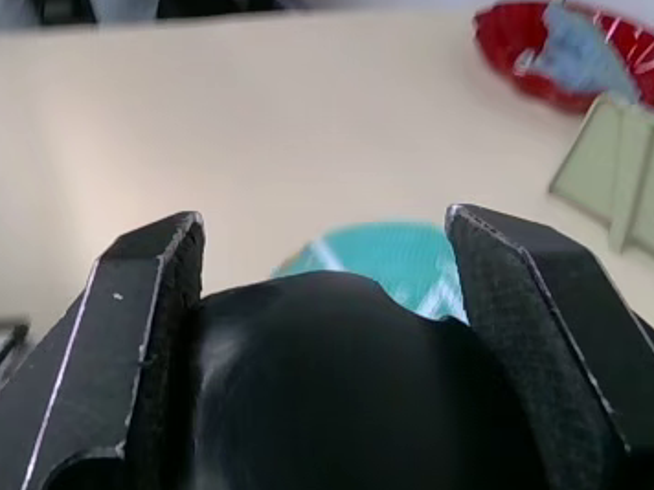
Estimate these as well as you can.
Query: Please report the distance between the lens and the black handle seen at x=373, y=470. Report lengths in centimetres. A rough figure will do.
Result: about 7 centimetres
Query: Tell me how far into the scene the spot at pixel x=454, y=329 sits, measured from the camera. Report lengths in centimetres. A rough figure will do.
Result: about 8 centimetres
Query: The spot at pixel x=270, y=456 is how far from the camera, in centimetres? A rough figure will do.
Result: about 7 centimetres
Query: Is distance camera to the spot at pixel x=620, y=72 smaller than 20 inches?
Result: no
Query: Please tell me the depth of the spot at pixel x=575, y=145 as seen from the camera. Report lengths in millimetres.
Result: about 579 millimetres
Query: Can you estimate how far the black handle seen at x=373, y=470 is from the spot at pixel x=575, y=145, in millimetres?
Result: about 554 millimetres
